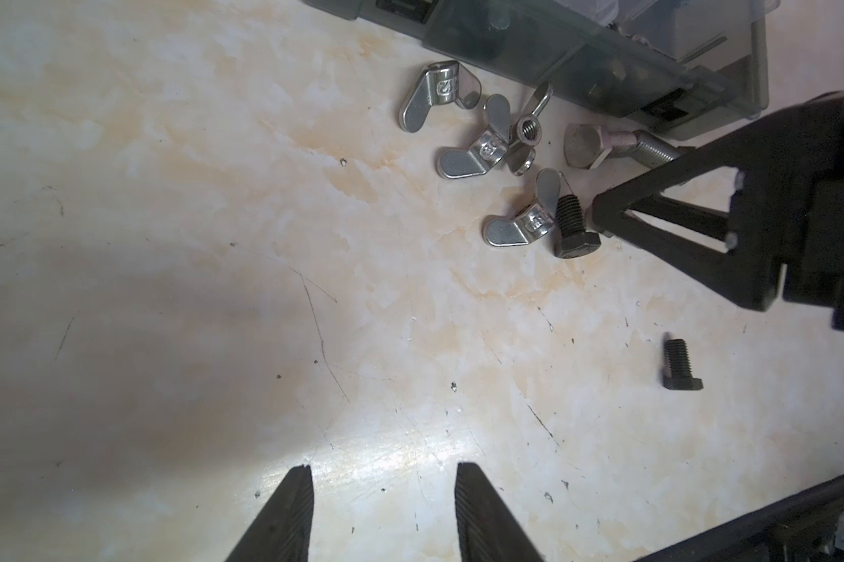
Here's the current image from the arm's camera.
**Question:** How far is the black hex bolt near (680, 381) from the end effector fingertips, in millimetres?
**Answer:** About 249 mm straight-line.

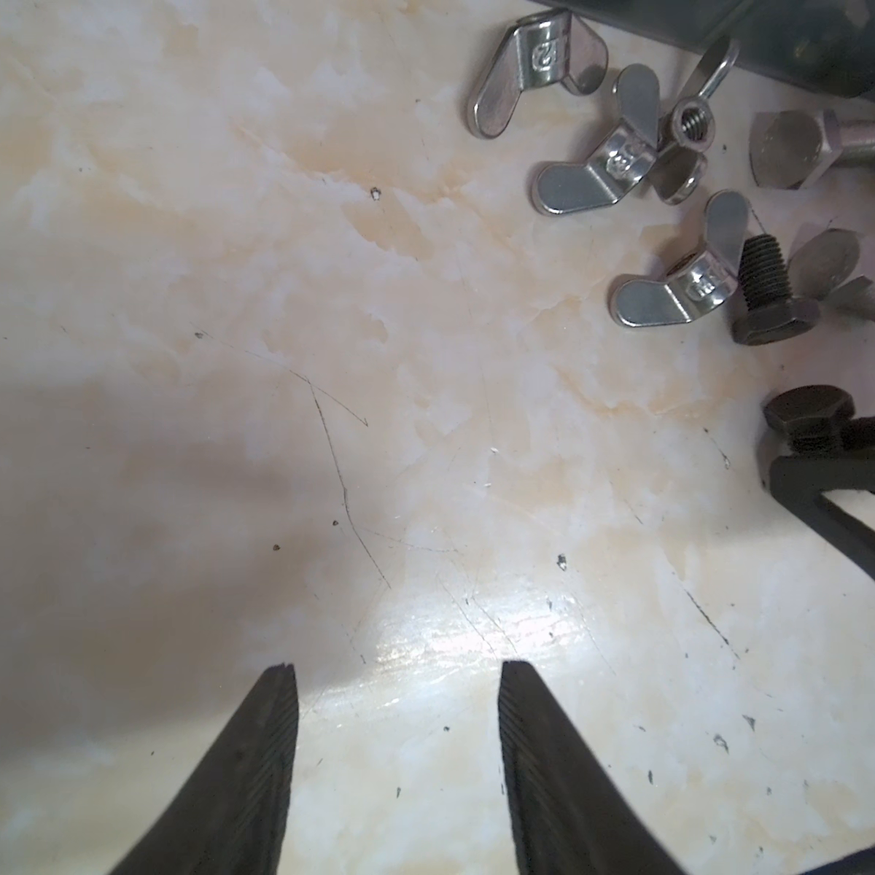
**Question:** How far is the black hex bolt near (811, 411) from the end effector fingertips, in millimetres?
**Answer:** About 179 mm straight-line.

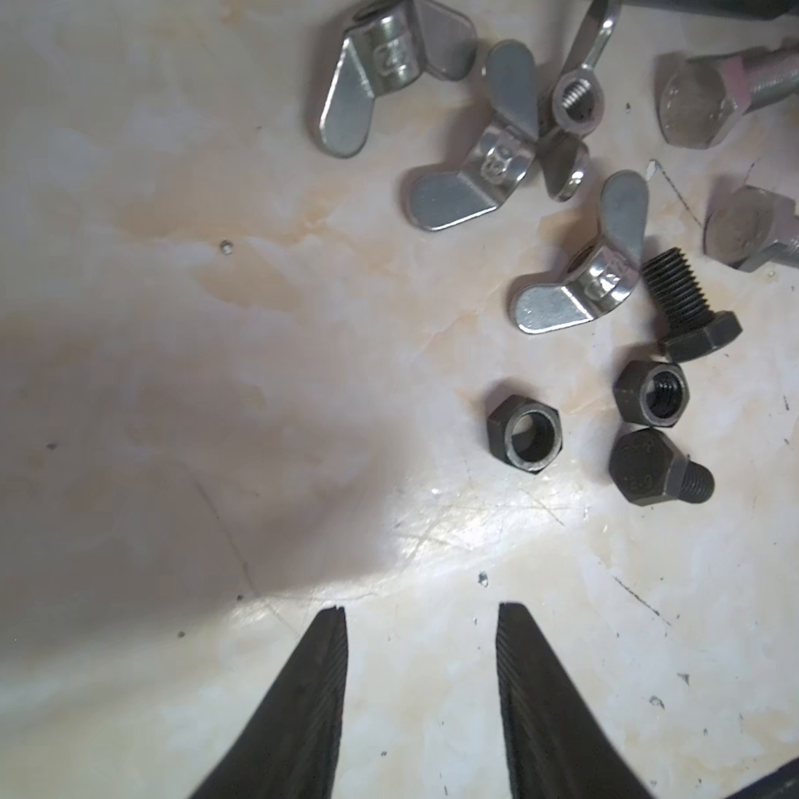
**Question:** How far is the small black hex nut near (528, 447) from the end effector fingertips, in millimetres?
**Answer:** About 66 mm straight-line.

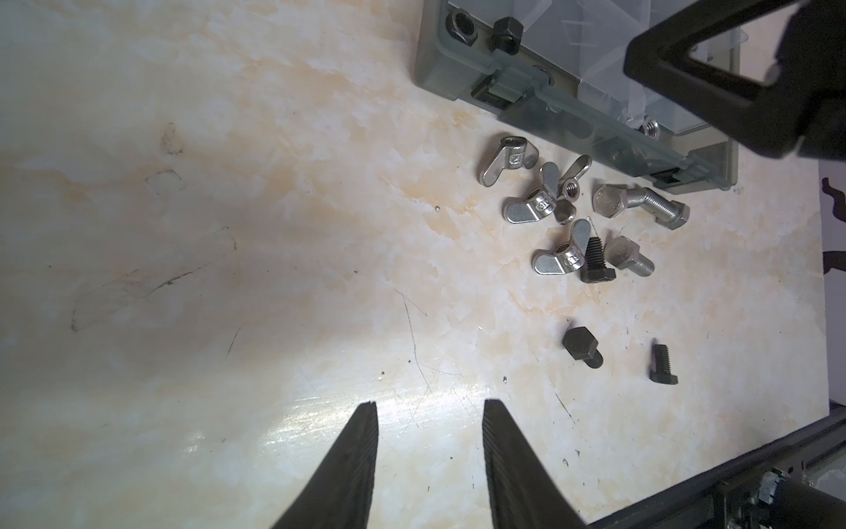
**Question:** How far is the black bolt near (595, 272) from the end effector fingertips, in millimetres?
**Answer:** About 196 mm straight-line.

